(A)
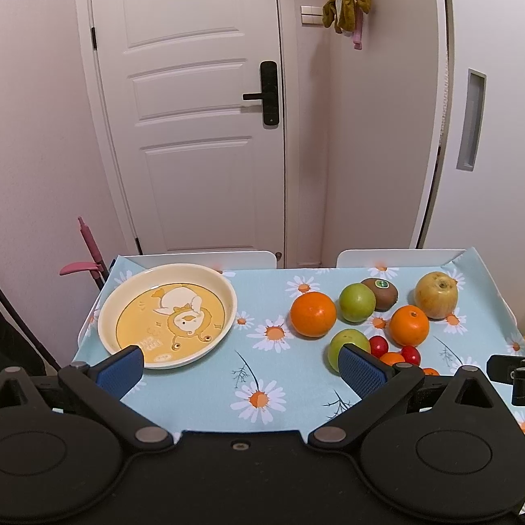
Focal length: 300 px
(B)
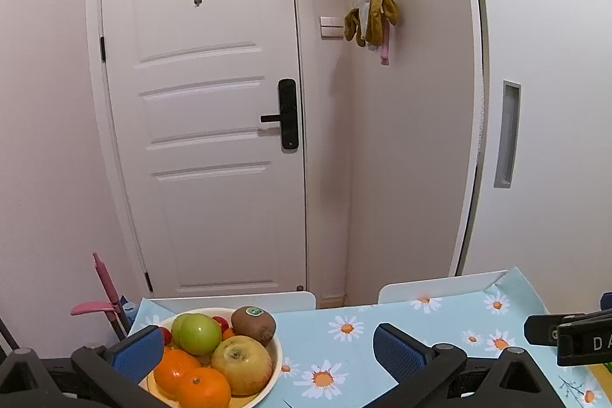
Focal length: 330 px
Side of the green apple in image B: left.
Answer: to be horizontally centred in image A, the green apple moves left.
